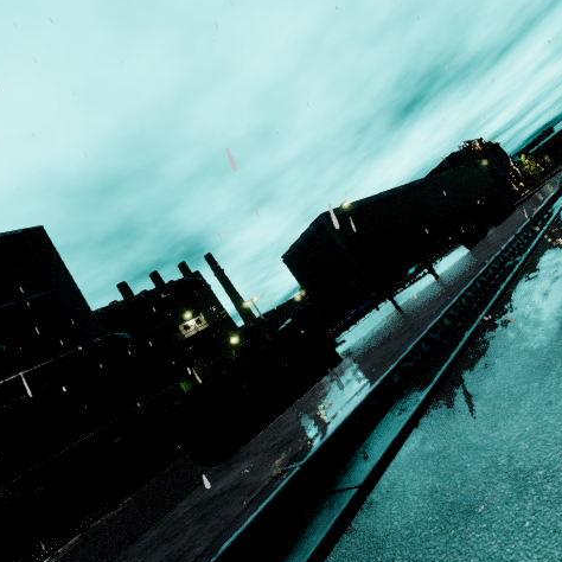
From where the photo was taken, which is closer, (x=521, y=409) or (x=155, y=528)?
(x=521, y=409)

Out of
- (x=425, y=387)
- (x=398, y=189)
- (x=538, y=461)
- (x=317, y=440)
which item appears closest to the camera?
(x=538, y=461)

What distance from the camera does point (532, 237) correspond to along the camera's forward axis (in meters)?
6.71

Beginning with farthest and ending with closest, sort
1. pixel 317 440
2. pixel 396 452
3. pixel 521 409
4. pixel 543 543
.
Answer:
pixel 317 440, pixel 396 452, pixel 521 409, pixel 543 543

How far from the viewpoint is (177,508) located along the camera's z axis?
4475mm

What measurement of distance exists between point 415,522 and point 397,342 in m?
3.18

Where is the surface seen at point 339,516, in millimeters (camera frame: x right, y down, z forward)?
(330, 1266, 2101)

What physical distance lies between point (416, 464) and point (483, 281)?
12.7ft

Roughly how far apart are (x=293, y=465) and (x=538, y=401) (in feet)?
5.28

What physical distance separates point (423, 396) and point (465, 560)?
1.65 metres

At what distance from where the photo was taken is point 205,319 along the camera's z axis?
43.8 m

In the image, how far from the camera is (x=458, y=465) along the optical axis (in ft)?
6.13

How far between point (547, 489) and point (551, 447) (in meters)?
0.24

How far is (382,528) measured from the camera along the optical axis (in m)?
1.84

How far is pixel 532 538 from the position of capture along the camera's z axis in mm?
1200

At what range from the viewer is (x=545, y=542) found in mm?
1156

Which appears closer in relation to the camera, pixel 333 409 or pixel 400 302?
pixel 333 409

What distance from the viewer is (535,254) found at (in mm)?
5510

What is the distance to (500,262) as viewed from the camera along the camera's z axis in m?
5.91

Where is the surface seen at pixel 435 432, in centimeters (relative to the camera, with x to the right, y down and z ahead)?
(99, 95, 238)

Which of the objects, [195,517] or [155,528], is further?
[155,528]

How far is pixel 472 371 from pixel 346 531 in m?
1.54

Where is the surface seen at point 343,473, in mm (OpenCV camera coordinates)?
(433, 1287, 2595)
